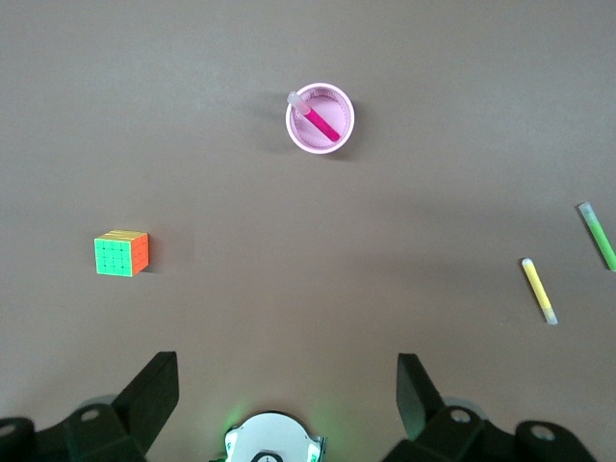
How far into the scene is the surface at (426, 265), counting from the camera? Report lengths in inches. Round it.
25 inches from the camera.

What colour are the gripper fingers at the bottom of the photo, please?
They are black.

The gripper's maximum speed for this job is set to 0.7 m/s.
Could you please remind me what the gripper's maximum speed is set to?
0.7 m/s

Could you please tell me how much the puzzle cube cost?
Sorry, the photo can't tell me that.

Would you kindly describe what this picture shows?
A grey surface seen from above holds a puzzle cube, a pink cup with a pink marker-like stick in it, and a yellow and a green stick on the right, with black gripper fingers and a white rounded device at the bottom edge.

Looking at this photo, is the surface at (115, 430) or the pink cup at (321, 117) farther from where the picture was taken?
I think the pink cup at (321, 117).

